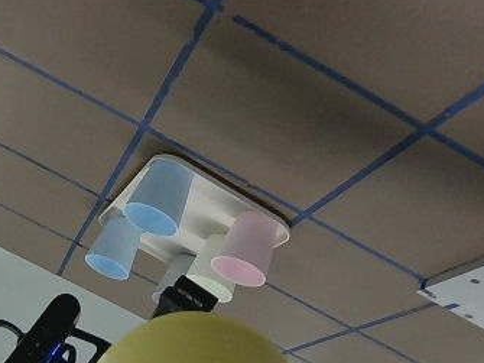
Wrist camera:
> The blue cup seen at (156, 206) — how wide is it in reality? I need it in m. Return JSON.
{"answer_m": 0.065}
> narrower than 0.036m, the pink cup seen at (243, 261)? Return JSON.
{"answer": false}
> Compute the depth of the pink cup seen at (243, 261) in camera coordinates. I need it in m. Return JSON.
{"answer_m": 0.872}
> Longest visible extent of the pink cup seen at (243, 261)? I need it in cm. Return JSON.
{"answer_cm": 9.9}
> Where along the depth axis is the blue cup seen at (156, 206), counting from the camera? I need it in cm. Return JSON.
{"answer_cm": 84.3}
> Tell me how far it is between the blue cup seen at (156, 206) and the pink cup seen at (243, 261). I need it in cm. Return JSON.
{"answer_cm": 13.5}
